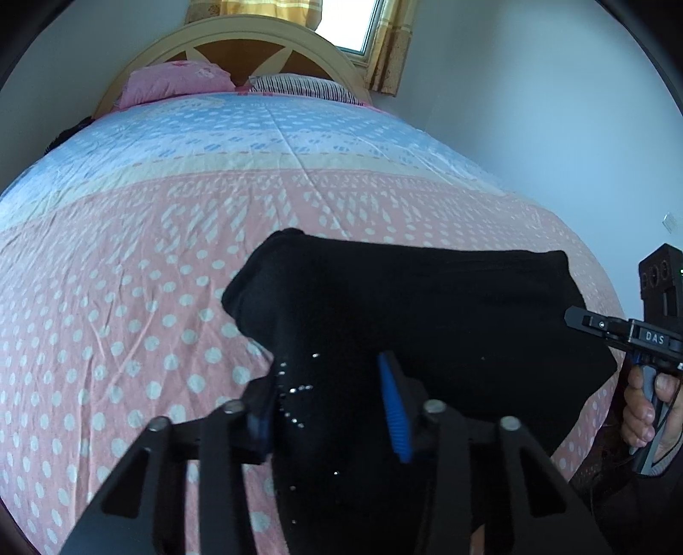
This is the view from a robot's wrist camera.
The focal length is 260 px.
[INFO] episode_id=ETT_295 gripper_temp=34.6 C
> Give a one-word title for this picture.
Bedroom
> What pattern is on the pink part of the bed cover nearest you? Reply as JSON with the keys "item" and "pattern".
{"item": "pink part of bed cover", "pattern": "polka dots"}
> closest to cam between the striped pillow at (302, 86) and the bunched fold bearing small rhinestones at (294, 389)?
The bunched fold bearing small rhinestones
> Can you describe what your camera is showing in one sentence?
A black garment with small shiny studs lies on a bed with a patterned cover, with gripper jaws in front of it and a hand holding another gripper device at the right.
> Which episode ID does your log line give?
The episode ID in the log line is ETT_295.
